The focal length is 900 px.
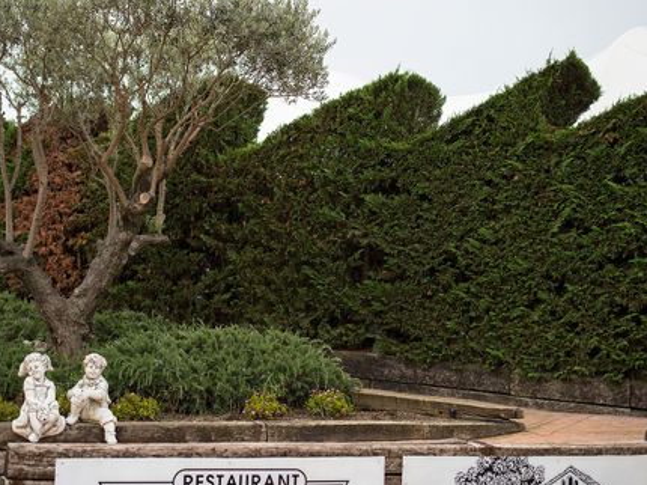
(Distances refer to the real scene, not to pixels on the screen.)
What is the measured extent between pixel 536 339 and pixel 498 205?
1.61 metres

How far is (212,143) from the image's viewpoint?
13.1m

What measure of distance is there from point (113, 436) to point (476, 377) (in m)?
5.55

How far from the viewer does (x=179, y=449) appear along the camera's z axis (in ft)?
16.1

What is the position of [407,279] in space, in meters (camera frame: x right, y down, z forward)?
(1.04, 0.46, 11.14)

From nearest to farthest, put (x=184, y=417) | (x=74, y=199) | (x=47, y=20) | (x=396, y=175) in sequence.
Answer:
1. (x=184, y=417)
2. (x=47, y=20)
3. (x=396, y=175)
4. (x=74, y=199)

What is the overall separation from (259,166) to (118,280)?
281cm

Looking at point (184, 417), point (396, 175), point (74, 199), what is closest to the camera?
point (184, 417)

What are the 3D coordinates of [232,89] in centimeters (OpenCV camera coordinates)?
(-111, -186, 1090)

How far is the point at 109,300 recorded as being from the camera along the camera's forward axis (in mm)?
13247

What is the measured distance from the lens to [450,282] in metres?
10.7

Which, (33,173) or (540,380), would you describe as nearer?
(540,380)

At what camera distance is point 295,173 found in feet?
39.7

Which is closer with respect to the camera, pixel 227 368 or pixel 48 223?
pixel 227 368

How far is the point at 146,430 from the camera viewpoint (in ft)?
22.5

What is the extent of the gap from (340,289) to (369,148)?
1868 mm

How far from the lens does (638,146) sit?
9.45 meters

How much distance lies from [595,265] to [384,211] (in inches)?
111

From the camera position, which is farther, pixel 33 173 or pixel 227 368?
pixel 33 173

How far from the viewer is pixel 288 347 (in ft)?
29.4

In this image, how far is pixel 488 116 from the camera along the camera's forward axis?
1073 cm

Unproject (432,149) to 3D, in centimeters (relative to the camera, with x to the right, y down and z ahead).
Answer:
(135, -115, 1113)

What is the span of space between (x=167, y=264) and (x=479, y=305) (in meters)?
4.75
